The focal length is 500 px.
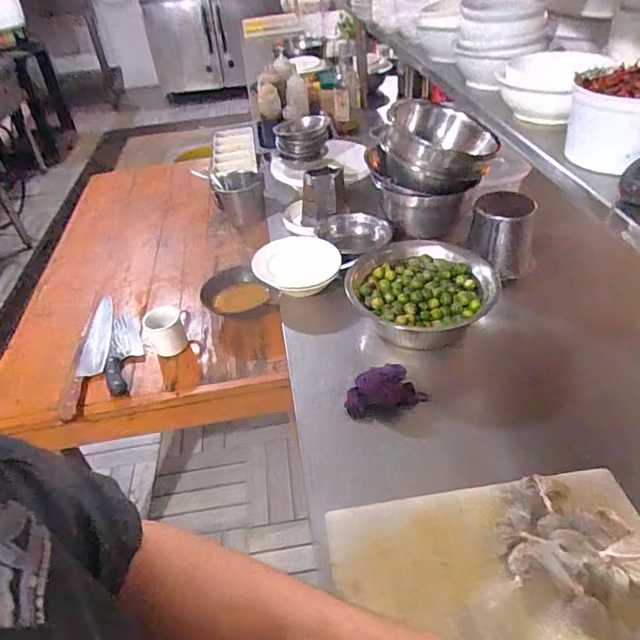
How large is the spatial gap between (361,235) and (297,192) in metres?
0.29

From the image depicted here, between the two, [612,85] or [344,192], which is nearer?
[612,85]

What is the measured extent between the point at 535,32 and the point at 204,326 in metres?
0.93

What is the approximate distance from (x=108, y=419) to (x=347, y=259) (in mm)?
598

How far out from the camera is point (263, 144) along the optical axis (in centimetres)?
153.0

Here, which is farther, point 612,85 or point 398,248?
point 398,248

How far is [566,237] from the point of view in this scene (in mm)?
1018

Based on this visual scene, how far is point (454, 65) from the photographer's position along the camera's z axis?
1.13 m

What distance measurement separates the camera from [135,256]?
1450 mm

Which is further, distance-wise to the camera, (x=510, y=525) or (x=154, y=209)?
(x=154, y=209)

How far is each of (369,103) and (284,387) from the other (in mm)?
1629

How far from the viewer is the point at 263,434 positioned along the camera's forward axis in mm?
1739

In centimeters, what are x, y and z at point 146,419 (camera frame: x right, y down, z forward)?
(-35.9, 20.7, 104.1)

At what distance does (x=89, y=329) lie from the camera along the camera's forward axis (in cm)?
115.6

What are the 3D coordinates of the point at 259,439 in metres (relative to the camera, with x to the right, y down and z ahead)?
(-0.211, 0.414, 1.736)

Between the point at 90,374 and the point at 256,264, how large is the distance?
0.42 m

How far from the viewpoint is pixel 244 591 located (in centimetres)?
36.5

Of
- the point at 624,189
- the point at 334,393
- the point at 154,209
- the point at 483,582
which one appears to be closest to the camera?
the point at 483,582

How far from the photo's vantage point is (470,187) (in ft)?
3.66

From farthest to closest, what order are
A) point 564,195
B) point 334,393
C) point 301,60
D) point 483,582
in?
1. point 301,60
2. point 564,195
3. point 334,393
4. point 483,582

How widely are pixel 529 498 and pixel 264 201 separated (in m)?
1.15

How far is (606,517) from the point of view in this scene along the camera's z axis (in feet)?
2.04

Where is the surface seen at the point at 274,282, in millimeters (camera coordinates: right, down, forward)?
(-97, -80, 1070)
